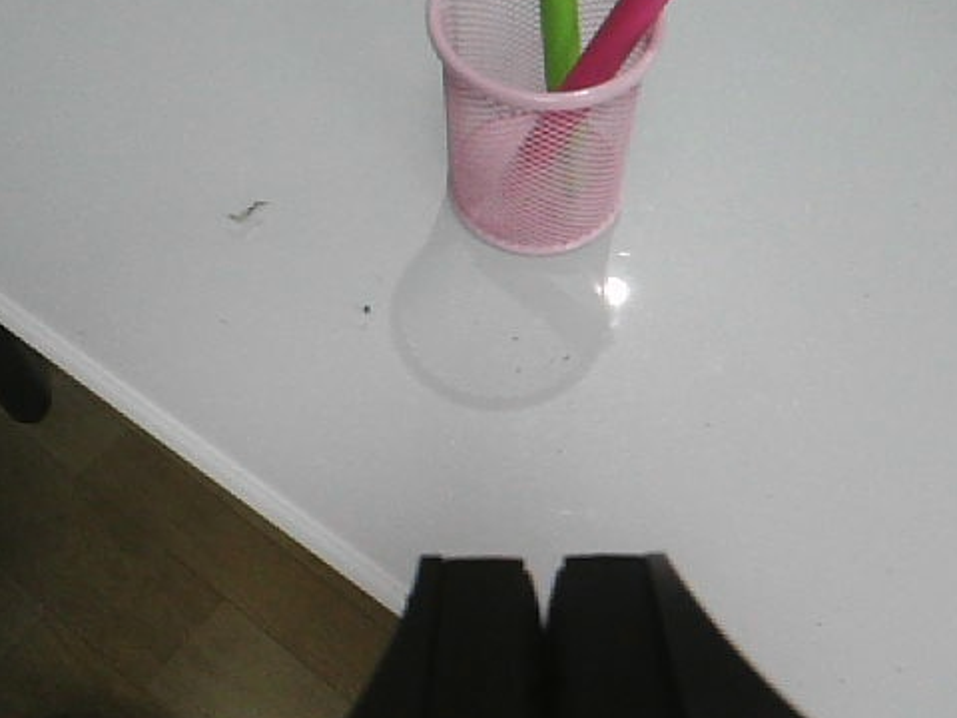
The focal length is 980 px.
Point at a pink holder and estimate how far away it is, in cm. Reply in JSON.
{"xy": [537, 154], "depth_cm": 37.9}
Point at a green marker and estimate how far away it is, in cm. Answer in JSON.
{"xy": [563, 34], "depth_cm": 39.2}
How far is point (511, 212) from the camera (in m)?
0.41
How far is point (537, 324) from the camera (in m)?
0.42
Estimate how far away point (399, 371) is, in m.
0.41
